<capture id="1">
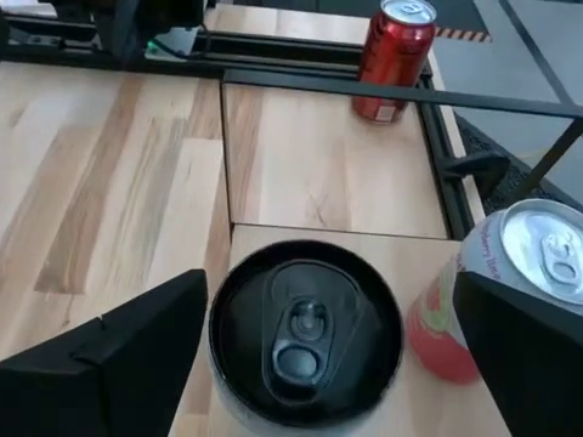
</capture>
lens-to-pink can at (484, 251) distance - 18 cm
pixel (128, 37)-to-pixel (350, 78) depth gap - 22 cm
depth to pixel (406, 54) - 39 cm
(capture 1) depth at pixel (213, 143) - 42 cm
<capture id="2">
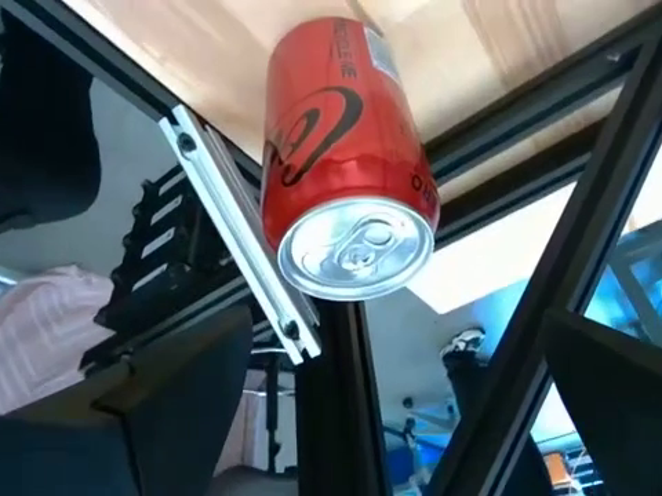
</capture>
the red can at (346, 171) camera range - 14 cm
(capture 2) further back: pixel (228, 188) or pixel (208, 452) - Pixel (228, 188)
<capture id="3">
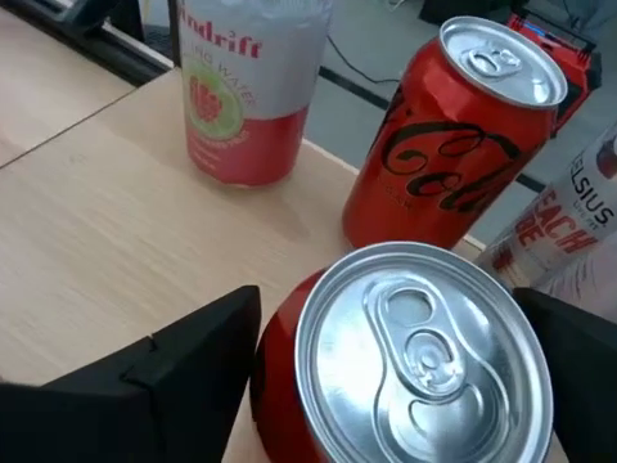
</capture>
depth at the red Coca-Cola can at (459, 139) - 15 cm
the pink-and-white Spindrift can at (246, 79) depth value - 18 cm
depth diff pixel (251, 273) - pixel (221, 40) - 5 cm
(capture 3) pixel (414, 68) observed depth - 16 cm
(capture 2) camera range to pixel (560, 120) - 23 cm
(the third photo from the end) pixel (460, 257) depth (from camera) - 19 cm
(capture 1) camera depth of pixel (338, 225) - 38 cm
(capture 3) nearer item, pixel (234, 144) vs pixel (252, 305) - Pixel (252, 305)
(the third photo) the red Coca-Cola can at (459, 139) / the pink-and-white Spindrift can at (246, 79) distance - 9 cm
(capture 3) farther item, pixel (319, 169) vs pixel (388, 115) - Pixel (319, 169)
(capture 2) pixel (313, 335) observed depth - 23 cm
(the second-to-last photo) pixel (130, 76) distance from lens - 22 cm
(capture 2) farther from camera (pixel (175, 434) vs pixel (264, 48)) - Pixel (264, 48)
